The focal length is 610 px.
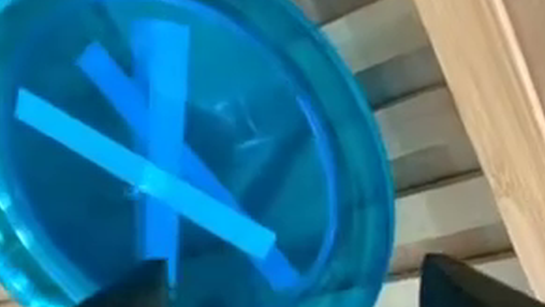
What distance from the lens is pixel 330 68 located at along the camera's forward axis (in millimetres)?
164

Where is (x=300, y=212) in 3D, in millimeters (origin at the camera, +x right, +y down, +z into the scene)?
(8, 18, 186)

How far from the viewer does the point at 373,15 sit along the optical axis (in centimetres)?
16.0

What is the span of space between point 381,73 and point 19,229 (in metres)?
0.144

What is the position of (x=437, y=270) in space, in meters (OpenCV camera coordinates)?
(0.026, 0.019, 0.098)

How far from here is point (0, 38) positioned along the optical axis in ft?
0.618

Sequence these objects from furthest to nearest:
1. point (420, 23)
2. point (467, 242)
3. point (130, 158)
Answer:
1. point (130, 158)
2. point (467, 242)
3. point (420, 23)

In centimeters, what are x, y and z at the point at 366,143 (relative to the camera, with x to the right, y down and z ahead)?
(2.5, -0.3, 17.0)

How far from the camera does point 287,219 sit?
188 millimetres

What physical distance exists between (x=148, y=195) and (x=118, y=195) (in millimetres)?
12

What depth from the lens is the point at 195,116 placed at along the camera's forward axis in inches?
7.27

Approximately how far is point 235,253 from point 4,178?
0.090 m

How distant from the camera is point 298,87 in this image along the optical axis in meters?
0.171

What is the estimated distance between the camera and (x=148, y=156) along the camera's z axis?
195mm

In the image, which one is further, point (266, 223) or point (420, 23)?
point (266, 223)

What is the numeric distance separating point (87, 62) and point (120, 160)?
33 millimetres

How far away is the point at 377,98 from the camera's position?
0.169 meters

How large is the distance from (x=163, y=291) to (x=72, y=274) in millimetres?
142

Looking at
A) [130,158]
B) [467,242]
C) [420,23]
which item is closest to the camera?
[420,23]

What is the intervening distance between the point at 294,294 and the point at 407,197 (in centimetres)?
5.0

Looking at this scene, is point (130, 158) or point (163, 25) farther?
point (130, 158)

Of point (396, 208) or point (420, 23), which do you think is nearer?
point (420, 23)

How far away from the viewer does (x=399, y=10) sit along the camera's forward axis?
157 mm
